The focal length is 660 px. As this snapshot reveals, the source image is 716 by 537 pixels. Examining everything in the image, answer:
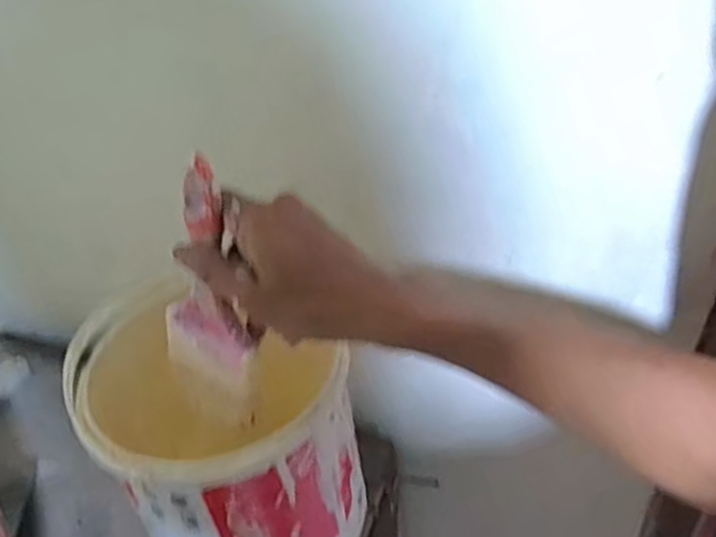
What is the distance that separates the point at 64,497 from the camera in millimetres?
579

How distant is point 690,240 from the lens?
16.07 inches

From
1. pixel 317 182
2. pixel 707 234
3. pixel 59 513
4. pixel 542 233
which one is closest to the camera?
pixel 707 234

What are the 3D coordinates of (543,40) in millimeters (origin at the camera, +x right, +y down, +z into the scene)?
(111, -136, 395)

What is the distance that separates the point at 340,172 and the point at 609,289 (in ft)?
0.669

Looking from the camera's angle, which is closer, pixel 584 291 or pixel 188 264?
pixel 188 264

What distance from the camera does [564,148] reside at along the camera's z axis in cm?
42.1

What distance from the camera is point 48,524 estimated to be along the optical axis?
0.555 metres

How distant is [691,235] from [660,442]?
5.62 inches

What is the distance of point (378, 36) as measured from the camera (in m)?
0.426

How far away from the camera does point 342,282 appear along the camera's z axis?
0.350 m

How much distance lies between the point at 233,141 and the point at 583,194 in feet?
0.858

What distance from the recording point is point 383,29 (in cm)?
42.1

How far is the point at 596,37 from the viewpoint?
1.246ft

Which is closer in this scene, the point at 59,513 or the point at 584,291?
the point at 584,291

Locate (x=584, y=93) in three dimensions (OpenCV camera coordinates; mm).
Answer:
(136, -105, 400)

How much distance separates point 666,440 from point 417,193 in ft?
0.726

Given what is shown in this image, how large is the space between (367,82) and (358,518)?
331 mm

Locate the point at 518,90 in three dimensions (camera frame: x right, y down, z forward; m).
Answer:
(0.100, -0.111, 0.415)

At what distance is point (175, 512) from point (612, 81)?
0.371 metres

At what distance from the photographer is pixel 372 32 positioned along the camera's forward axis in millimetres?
426

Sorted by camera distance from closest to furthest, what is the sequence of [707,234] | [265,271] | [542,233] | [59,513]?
1. [265,271]
2. [707,234]
3. [542,233]
4. [59,513]

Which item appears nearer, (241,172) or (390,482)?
(241,172)
